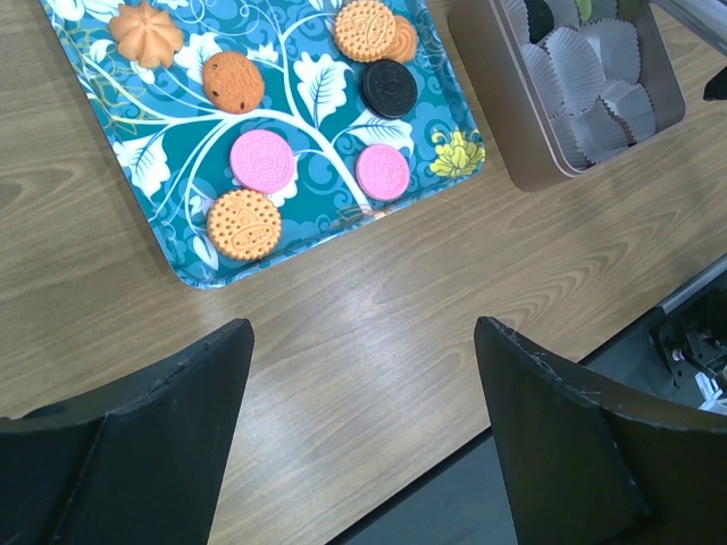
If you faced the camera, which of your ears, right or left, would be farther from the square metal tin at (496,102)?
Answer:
Right.
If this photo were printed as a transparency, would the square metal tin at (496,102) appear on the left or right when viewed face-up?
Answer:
Right.
